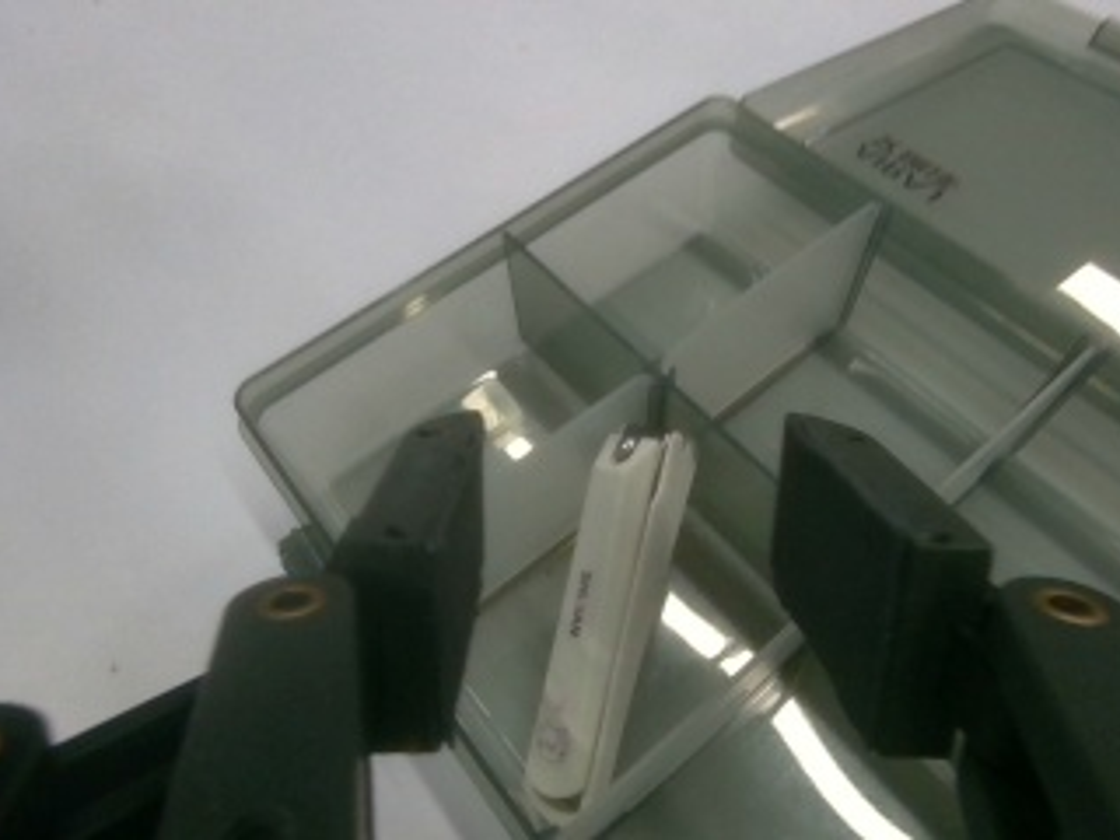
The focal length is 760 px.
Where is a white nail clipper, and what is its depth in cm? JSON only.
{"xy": [642, 463], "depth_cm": 13.3}
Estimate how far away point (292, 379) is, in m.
0.144
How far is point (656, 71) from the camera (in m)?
0.252
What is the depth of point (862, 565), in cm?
7.7
